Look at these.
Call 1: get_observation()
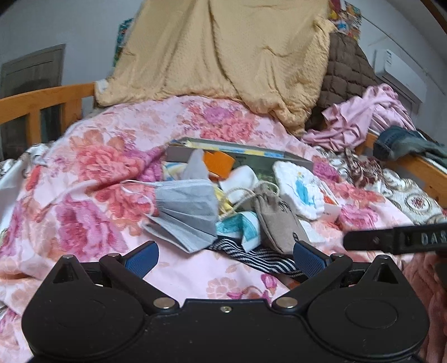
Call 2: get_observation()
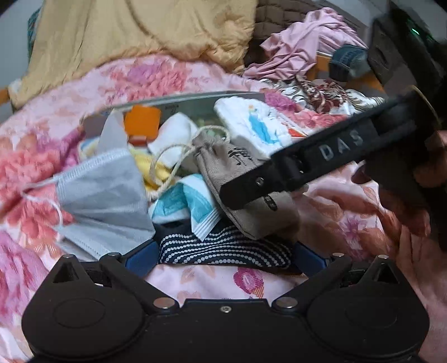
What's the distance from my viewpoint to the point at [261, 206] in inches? ~5.8 inches.
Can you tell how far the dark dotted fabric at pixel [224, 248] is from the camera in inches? ~5.8 inches.
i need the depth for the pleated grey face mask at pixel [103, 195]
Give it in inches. ~6.0 inches.
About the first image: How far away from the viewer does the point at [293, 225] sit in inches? ~9.8 inches.
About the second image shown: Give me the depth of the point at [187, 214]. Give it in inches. ~7.2 inches.
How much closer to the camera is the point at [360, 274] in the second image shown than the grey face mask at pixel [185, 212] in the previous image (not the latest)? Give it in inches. 7.2 inches.
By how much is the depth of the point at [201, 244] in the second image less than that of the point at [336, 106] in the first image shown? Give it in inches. 26.0 inches.
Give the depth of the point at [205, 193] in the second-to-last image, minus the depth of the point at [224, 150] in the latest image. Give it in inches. 3.3 inches.
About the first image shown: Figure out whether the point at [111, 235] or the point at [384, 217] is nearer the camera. The point at [111, 235].
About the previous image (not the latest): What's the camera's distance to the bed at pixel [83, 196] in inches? ~9.9 inches.
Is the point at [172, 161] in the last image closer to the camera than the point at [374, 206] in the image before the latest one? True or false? True.
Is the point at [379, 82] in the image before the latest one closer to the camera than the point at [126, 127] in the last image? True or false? False.
